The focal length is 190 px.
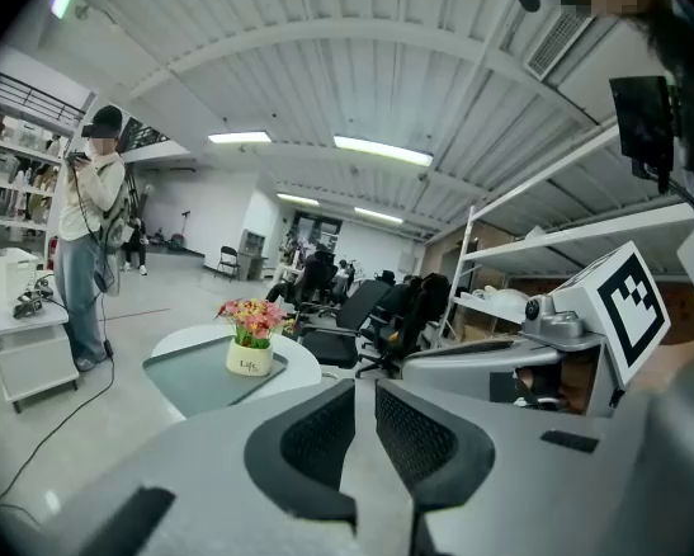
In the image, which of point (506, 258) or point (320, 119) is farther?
point (320, 119)

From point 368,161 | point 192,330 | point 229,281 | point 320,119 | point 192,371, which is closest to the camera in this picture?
point 192,371

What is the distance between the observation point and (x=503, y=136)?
144.7 cm

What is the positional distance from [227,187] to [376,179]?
12.563 ft

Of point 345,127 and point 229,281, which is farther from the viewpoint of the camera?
point 229,281

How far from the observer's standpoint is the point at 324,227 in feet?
16.387

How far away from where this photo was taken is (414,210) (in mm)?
4481

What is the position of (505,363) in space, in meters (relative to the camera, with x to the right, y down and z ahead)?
(0.082, 0.045, 0.076)

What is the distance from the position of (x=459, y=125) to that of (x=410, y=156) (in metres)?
0.679

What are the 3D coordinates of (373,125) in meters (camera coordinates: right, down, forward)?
(0.306, -1.976, 2.096)

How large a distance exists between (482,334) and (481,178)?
258.7cm

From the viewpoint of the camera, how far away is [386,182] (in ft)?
11.667

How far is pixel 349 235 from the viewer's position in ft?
16.329

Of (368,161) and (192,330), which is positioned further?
(368,161)

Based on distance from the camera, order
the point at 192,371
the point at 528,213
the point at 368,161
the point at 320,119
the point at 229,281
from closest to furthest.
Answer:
the point at 192,371 → the point at 528,213 → the point at 320,119 → the point at 368,161 → the point at 229,281

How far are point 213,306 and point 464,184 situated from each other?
13.959ft

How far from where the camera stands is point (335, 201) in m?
4.789

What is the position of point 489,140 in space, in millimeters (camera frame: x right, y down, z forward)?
(1593, -1623, 1604)

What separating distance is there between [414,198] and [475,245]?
2531mm

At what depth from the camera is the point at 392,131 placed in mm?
2101

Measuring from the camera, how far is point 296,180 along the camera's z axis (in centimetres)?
464.7

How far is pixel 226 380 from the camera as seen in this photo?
39.3 cm

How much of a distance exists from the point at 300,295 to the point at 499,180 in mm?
3296
